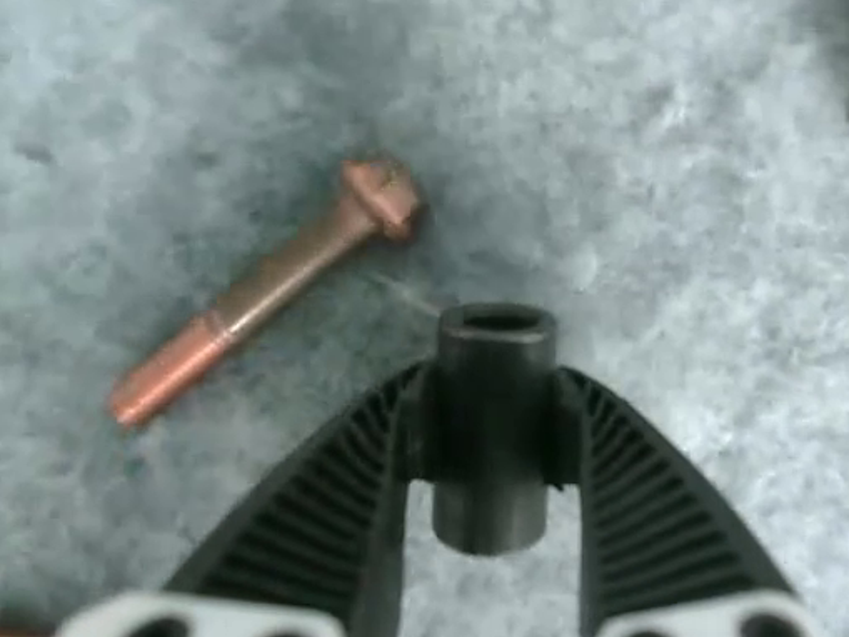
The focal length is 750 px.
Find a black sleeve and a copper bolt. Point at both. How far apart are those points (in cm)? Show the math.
Black sleeve: pixel (494, 344), depth: about 11.3 cm
Copper bolt: pixel (267, 294), depth: about 15.0 cm
Offset in the image plane: about 4.7 cm
Depth offset = 15.0 - 11.3 = 3.7 cm
Distance = sqrt(offset in the image plane^2 + depth offset^2) = sqrt(4.7^2 + 3.7^2) = 6.0 cm
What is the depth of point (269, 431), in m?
0.154
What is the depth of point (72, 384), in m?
0.157
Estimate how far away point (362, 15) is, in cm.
16.5
